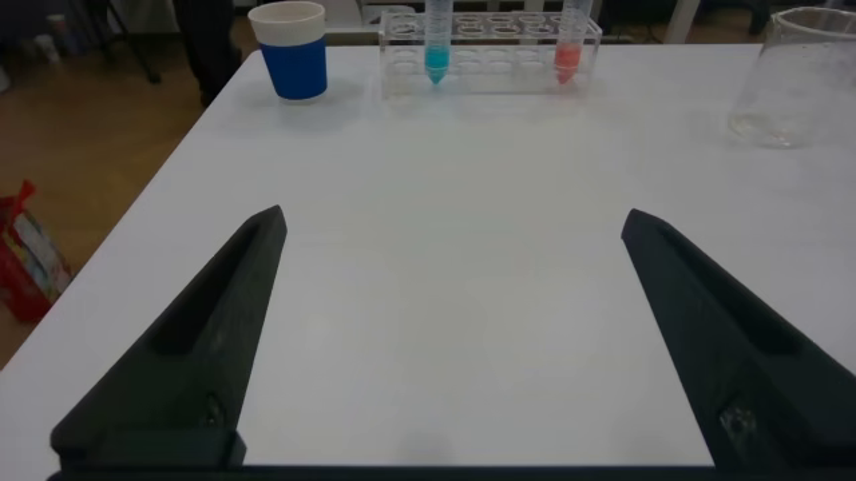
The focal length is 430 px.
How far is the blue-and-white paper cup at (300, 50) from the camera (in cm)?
43.0
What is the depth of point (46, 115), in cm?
201.4
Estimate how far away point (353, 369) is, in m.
0.248
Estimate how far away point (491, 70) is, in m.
0.519
